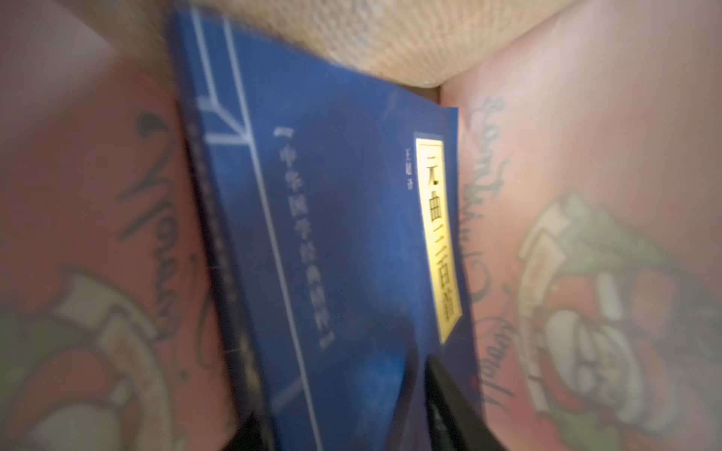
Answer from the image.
Give the depth of the narrow yellow title label near (439, 233) relative to the camera.
Answer:
Approx. 11.5 centimetres
How far apart are pixel (325, 147) and the narrow yellow title label near (439, 233) in real space, point to point?
Answer:
Approx. 7.1 centimetres
depth from camera for pixel (395, 211)
Answer:
Approx. 9.0 centimetres
Is it the case that pixel (314, 93) lies farther from the camera than pixel (389, 210)?
Answer:
No
Does the camera see pixel (425, 181) from a shorter distance than pixel (325, 147)?
Answer:
No
From the camera, how far is pixel (543, 122)?
Answer:
Approx. 9.4 centimetres
For the log: distance between pixel (389, 210) and pixel (543, 122)?
Answer:
Approx. 6.6 centimetres
